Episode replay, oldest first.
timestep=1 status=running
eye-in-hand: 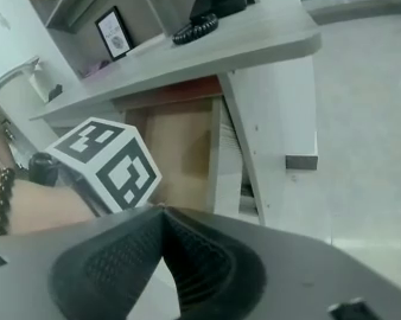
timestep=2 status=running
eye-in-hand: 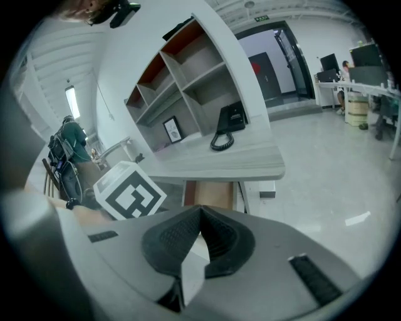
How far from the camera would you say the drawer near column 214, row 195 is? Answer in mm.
310 mm
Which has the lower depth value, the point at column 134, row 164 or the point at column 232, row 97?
The point at column 134, row 164
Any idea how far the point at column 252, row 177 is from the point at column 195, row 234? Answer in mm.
115 mm
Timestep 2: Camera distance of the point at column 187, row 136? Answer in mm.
735 mm
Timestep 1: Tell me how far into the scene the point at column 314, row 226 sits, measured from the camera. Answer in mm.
666 mm
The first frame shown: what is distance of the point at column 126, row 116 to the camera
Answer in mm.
290 mm
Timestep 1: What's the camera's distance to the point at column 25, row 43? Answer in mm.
785 mm
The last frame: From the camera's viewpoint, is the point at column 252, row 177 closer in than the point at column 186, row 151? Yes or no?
Yes
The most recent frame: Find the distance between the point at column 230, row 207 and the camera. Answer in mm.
262 mm
